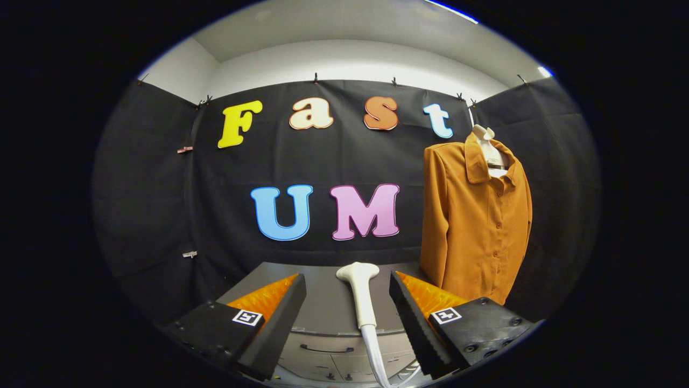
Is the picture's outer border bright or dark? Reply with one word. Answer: Dark
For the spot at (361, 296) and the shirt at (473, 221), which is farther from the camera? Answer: The shirt
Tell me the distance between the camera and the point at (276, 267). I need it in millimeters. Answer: 537 mm
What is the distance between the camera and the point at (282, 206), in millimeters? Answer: 888 mm
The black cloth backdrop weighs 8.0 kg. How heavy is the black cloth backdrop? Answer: The black cloth backdrop weighs 8.0 kg.
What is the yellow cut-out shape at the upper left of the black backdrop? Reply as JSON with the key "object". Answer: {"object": "letter F"}
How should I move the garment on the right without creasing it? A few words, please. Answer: Lift it by its hanger
